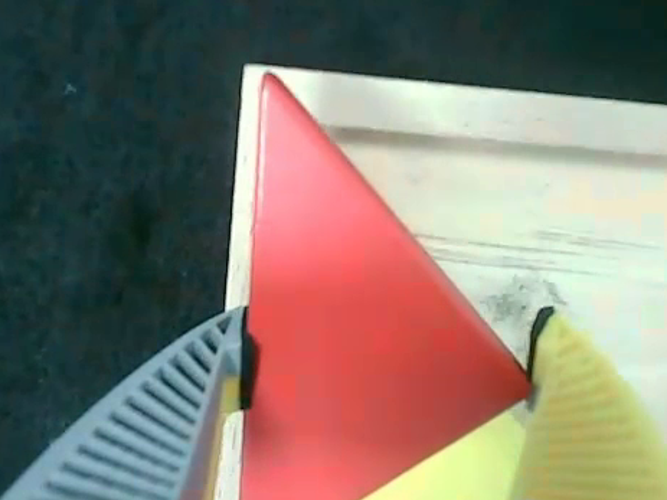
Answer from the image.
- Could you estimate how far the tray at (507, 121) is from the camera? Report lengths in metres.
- 0.128 metres
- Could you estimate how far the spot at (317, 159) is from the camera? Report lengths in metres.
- 0.112 metres
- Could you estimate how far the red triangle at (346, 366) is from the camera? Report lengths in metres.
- 0.121 metres
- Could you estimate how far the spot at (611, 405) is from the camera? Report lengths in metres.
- 0.103 metres
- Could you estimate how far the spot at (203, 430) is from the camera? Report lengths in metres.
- 0.095 metres
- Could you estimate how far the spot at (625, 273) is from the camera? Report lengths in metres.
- 0.139 metres
